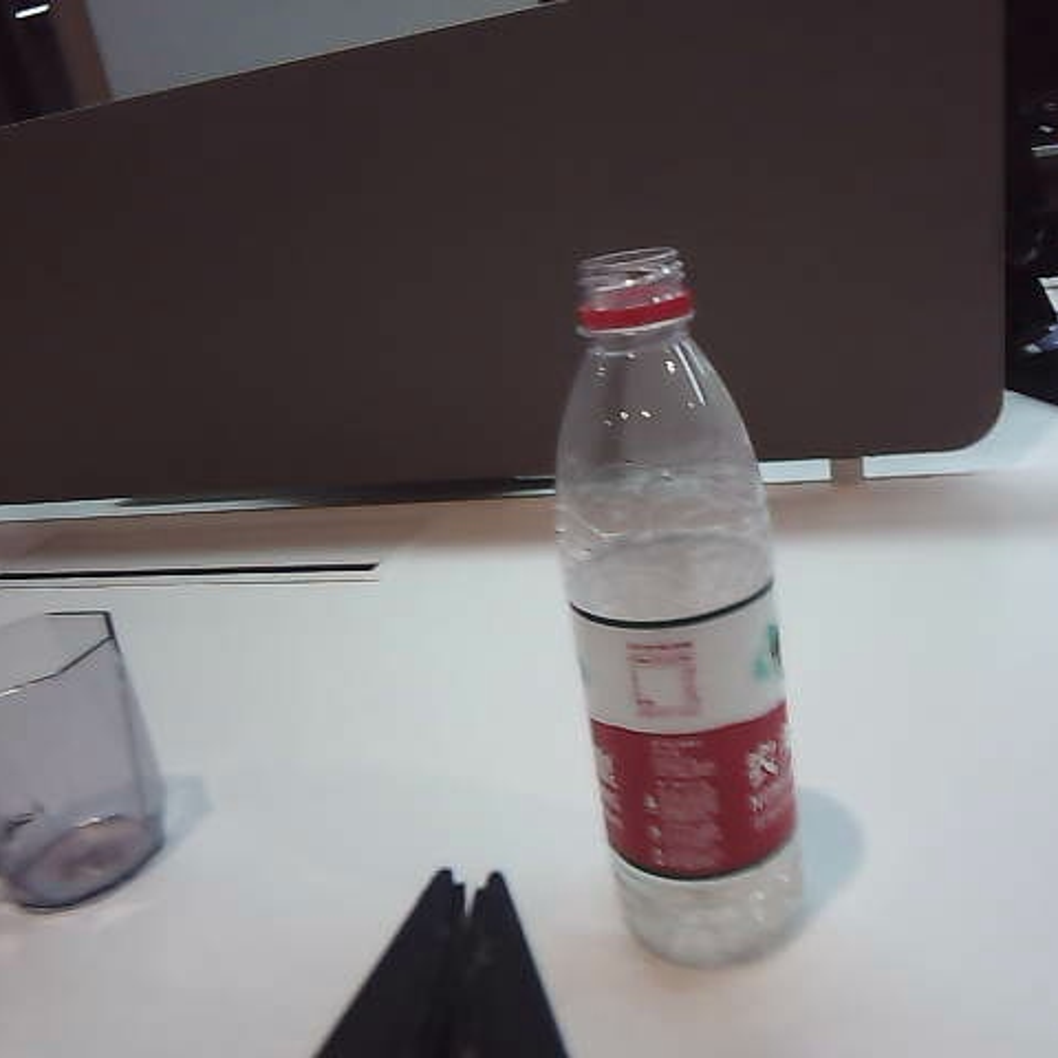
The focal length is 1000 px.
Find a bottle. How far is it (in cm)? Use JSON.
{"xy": [660, 497], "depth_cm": 27.4}
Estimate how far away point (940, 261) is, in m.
0.619
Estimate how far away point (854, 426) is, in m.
0.683
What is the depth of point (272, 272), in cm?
74.1
